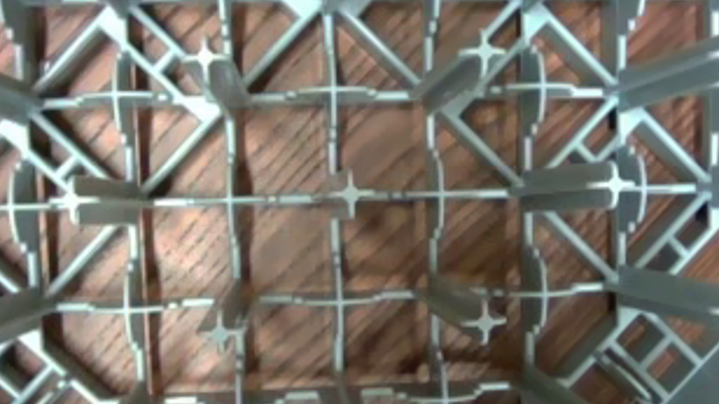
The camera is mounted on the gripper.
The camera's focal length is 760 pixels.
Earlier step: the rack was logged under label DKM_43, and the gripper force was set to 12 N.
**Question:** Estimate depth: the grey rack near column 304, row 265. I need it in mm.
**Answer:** The depth is 297 millimeters.

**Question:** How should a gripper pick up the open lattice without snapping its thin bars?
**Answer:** Grip gently at a sturdy section

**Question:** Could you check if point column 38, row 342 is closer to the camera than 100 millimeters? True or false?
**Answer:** False

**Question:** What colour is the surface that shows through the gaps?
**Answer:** It is reddish brown.

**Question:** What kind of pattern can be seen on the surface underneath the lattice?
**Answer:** It has a streaky wood-grain pattern.

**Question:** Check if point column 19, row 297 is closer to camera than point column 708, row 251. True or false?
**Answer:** True

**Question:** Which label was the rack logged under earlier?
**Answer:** The rack was logged under label DKM_43.

